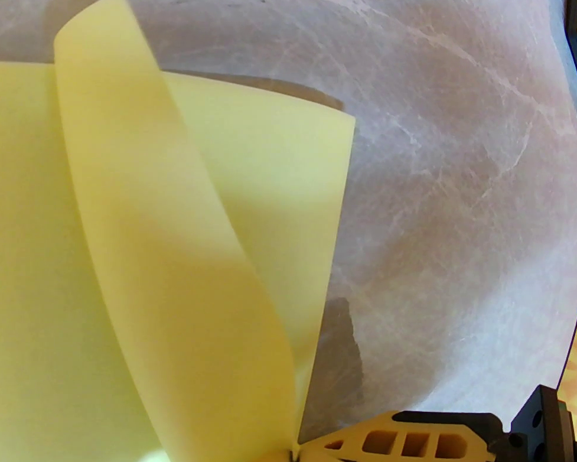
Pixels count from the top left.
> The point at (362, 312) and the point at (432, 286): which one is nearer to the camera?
the point at (362, 312)
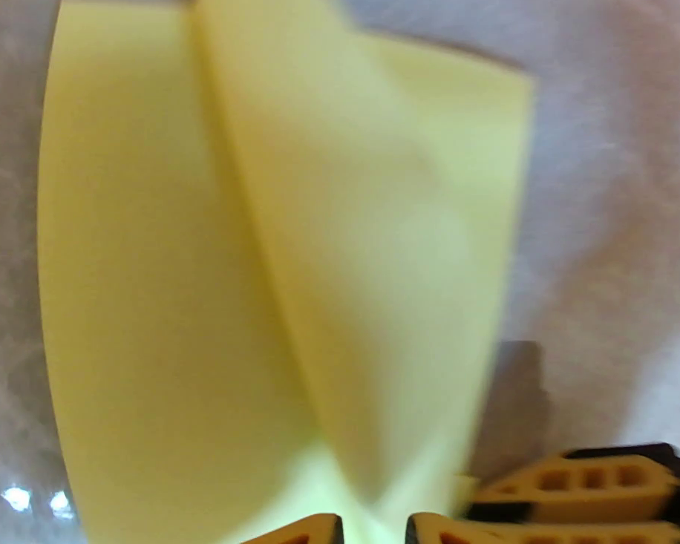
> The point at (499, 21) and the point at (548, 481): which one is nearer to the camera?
the point at (499, 21)
